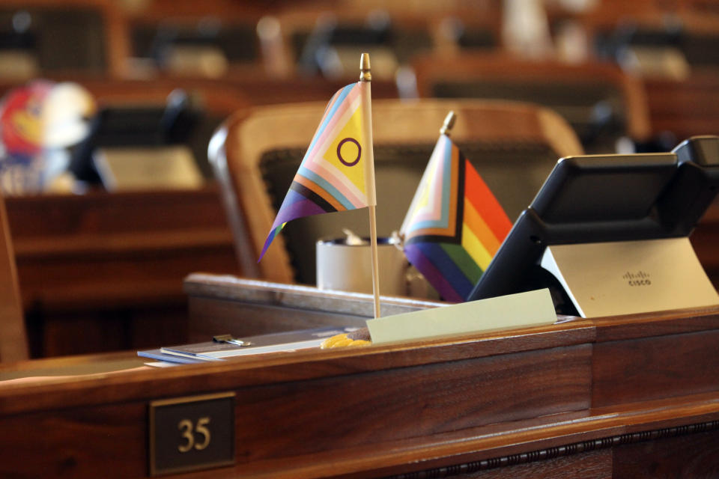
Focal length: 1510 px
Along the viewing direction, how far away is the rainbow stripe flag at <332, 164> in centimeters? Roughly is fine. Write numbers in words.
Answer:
one hundred forty-five centimetres
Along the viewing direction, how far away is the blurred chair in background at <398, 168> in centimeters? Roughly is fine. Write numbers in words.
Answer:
two hundred twenty-three centimetres
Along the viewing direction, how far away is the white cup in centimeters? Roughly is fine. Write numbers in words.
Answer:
one hundred seventy-three centimetres
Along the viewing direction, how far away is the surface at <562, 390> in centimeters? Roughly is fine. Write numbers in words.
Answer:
one hundred forty-one centimetres
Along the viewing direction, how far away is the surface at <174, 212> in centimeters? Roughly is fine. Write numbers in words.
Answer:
three hundred ten centimetres
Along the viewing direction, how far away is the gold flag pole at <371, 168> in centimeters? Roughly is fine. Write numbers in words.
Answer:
one hundred forty-five centimetres
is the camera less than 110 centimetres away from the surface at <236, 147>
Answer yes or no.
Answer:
no
